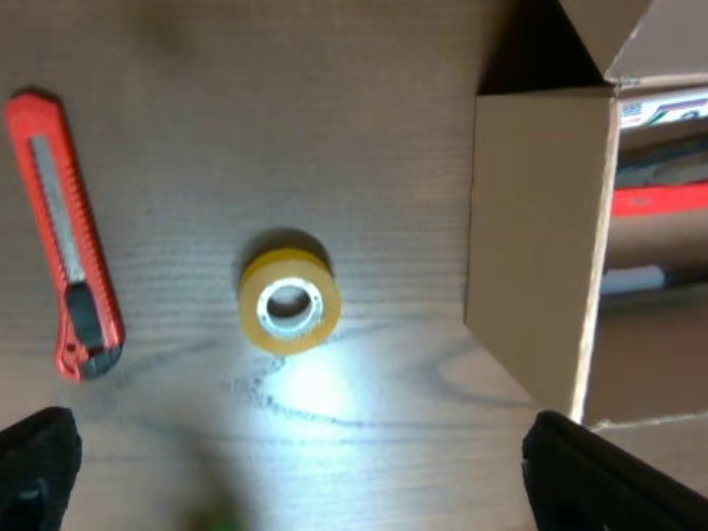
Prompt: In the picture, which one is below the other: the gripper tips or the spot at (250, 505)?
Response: The spot at (250, 505).

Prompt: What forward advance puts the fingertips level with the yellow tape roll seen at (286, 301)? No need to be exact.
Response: Approximately 0.16 m.

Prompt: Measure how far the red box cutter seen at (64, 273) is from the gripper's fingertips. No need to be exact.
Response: Approximately 0.19 m.

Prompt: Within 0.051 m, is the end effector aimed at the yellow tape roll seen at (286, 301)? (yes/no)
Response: No.

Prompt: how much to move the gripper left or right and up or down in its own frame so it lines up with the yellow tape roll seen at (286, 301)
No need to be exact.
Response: Left by 0.01 m, down by 0.06 m.

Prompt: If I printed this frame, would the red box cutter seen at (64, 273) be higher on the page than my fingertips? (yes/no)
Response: Yes.

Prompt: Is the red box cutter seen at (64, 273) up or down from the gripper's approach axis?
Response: Down.

